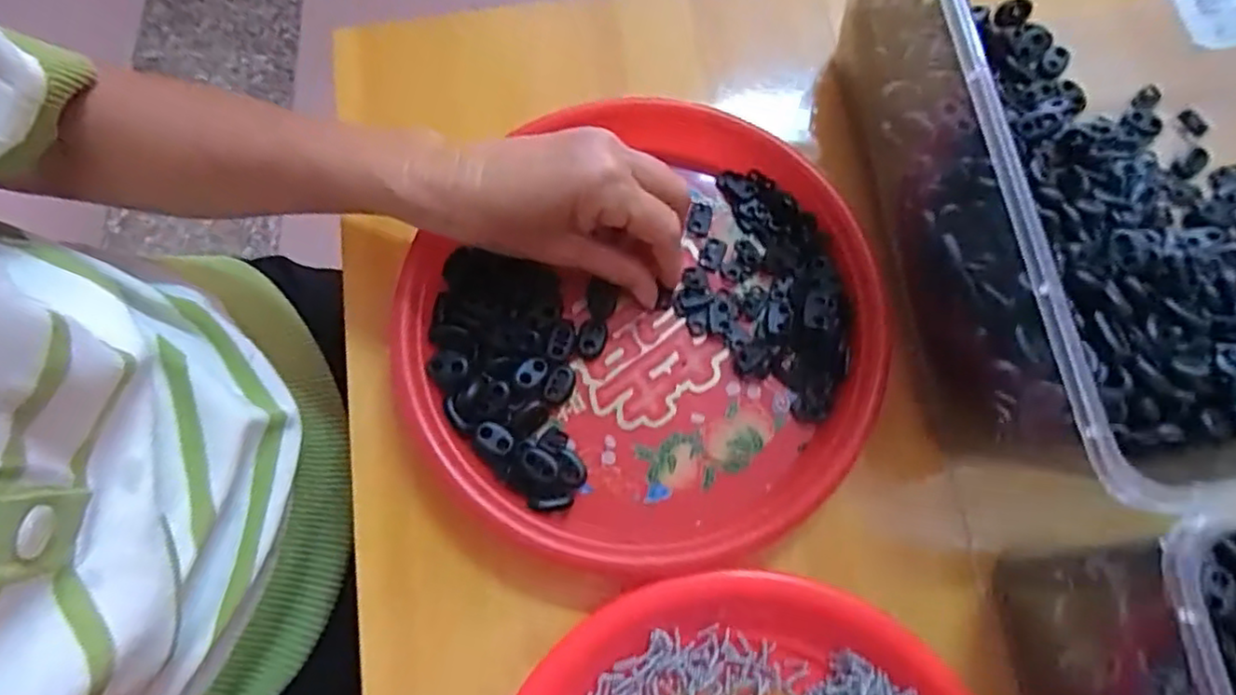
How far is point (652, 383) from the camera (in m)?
0.32
